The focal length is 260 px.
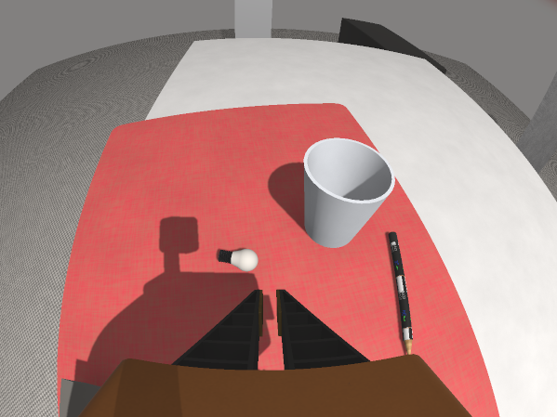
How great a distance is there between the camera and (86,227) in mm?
253

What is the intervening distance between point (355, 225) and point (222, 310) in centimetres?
13.6

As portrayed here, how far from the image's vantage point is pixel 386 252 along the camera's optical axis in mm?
259

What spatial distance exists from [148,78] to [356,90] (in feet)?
8.543

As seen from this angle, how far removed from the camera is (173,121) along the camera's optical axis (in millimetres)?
386

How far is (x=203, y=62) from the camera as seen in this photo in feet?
1.821

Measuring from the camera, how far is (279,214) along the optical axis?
0.282 m

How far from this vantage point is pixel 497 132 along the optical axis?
47.6cm

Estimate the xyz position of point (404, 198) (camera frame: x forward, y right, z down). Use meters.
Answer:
(0.309, 0.160, -0.013)

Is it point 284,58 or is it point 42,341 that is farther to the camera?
point 42,341

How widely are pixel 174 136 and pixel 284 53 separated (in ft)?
1.407

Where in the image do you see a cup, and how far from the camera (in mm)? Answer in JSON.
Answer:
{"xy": [345, 179], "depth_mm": 262}

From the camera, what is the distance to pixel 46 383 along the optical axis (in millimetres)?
637

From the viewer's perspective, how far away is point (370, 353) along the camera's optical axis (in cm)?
19.4

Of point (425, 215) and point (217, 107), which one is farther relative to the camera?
point (217, 107)

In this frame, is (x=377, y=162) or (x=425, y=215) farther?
(x=425, y=215)

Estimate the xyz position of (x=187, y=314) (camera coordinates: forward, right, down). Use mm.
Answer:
(208, -79, 92)

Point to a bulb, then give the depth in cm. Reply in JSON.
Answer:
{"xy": [240, 258], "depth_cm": 22.5}

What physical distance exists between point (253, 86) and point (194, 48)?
336mm

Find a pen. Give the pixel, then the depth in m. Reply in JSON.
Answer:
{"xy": [402, 292], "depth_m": 0.221}
